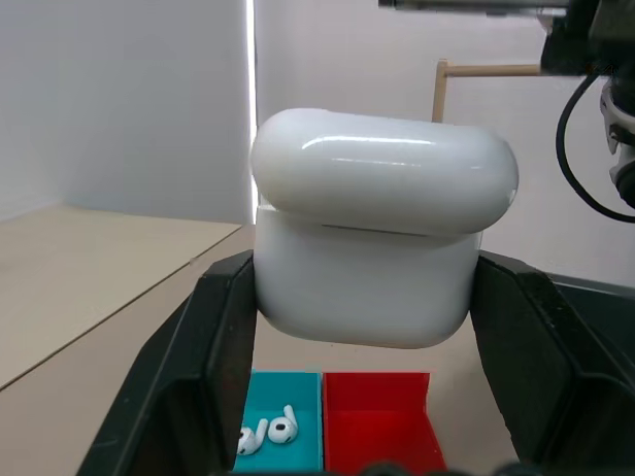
What is the direct line distance between the case at (x=378, y=226) and the surface at (x=482, y=180)?
a) 10 mm
b) 20 mm
c) 40 mm
b) 20 mm
Tell me which of the surface at (x=281, y=244) and the surface at (x=212, y=401) is more distant from the lens.
a) the surface at (x=212, y=401)
b) the surface at (x=281, y=244)
b) the surface at (x=281, y=244)
From where this photo was taken, how far away is the case at (x=378, y=226)?
a) 164 mm
b) 78 mm
b) 78 mm
Which is the more faraway one, the surface at (x=328, y=378) or the surface at (x=178, y=335)?
a) the surface at (x=178, y=335)
b) the surface at (x=328, y=378)
b) the surface at (x=328, y=378)
Find the depth of the surface at (x=72, y=360).
a) 328 mm
b) 674 mm
a) 328 mm
From this vantage point, how far off is the surface at (x=222, y=342)?
a) 129 mm
b) 513 mm
c) 258 mm
d) 65 mm
d) 65 mm
Find the distance between the surface at (x=482, y=180) and the camera.
a) 71 mm
b) 25 mm
c) 36 mm
d) 50 mm
a) 71 mm
